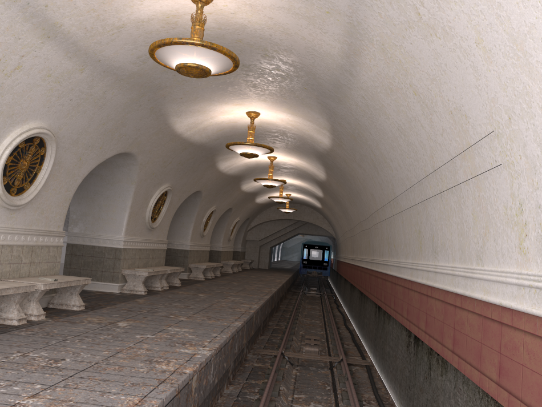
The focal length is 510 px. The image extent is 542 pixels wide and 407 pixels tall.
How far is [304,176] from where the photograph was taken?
17.7m

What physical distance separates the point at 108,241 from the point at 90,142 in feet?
11.5

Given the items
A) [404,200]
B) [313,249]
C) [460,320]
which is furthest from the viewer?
[313,249]

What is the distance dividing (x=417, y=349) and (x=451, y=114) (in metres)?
3.74

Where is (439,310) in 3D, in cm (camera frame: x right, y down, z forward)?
(180, 114, 541)

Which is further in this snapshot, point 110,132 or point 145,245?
point 145,245

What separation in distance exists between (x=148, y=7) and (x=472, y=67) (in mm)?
3939

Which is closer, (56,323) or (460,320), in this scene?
(460,320)

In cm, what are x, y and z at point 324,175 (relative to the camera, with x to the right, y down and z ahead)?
(159, -83, 1504)

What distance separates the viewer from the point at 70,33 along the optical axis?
5871 mm

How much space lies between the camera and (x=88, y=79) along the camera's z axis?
693 centimetres

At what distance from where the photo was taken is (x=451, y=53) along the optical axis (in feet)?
12.3

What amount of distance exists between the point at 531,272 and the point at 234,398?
18.0ft

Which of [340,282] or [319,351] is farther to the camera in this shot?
[340,282]

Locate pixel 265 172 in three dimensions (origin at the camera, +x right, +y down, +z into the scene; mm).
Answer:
(-215, -1107, 18184)

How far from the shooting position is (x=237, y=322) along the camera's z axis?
8.21 meters

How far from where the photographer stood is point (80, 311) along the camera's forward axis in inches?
311

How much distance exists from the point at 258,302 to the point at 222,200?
27.0 ft

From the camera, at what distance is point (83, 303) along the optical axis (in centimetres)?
820

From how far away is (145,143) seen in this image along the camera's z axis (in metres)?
10.0

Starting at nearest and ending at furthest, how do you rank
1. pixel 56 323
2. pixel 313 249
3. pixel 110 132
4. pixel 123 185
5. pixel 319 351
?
pixel 56 323, pixel 110 132, pixel 123 185, pixel 319 351, pixel 313 249

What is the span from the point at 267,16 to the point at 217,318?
495 cm

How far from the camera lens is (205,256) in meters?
19.7
